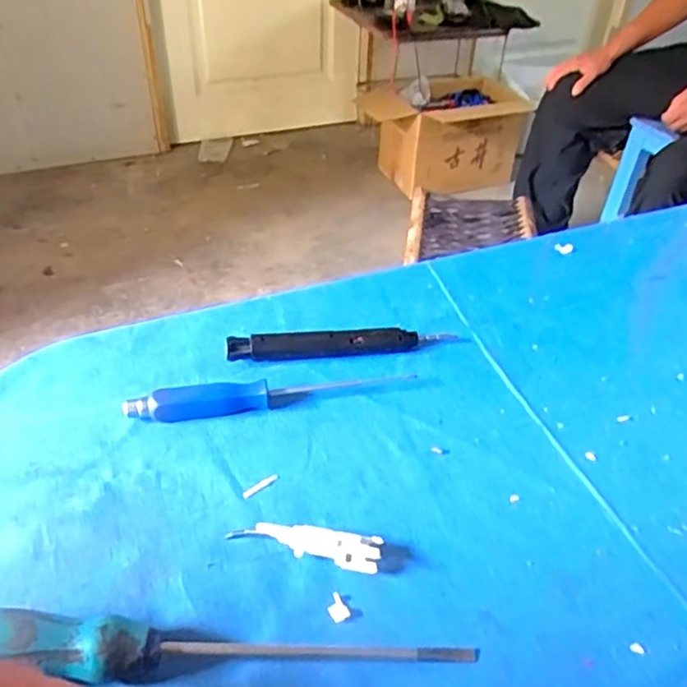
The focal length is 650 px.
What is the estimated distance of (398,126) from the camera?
1868 mm

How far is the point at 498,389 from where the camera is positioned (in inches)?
17.92

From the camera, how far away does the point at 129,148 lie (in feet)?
6.972

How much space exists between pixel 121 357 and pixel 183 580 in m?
0.191

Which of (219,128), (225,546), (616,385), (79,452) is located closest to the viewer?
(225,546)

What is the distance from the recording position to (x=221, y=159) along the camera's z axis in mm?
2171

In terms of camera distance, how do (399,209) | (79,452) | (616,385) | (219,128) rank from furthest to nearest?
(219,128) → (399,209) → (616,385) → (79,452)

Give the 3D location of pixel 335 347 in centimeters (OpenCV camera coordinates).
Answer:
(-0.6, 0.3, 47.4)

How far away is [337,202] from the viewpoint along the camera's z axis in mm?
1922

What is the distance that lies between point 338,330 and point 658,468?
0.761 ft

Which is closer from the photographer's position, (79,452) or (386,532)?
(386,532)

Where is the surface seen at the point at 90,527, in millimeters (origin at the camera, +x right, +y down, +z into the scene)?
(-140, 102, 358)

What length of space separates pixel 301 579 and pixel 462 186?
185.6 centimetres

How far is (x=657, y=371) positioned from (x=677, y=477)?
10.1cm

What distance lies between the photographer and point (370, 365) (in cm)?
47.1

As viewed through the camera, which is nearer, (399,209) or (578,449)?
(578,449)

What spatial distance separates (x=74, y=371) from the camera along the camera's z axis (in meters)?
0.452

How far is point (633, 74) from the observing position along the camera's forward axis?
1423 mm

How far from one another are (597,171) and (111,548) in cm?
217.6

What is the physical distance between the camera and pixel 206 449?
1.325 ft

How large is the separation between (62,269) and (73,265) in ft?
0.099

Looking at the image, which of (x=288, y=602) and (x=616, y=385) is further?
(x=616, y=385)

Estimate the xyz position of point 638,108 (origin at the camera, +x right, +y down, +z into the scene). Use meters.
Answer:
(0.656, -0.522, 1.444)
